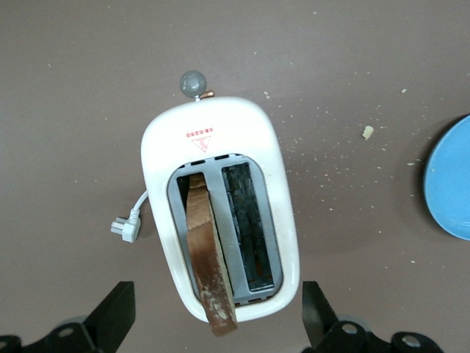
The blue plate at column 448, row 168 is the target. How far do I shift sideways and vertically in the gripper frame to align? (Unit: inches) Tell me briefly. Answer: You'd move 12.7 in right and 2.2 in up.
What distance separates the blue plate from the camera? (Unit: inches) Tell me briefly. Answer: That's 16.5 in.
